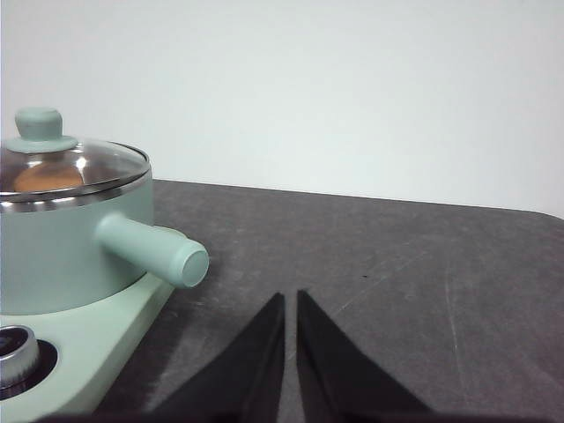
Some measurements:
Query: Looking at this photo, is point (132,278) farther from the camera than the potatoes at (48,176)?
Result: yep
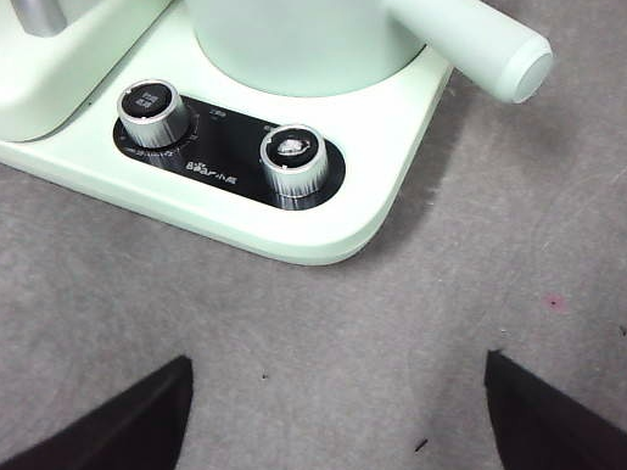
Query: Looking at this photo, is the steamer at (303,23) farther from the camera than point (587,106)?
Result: nope
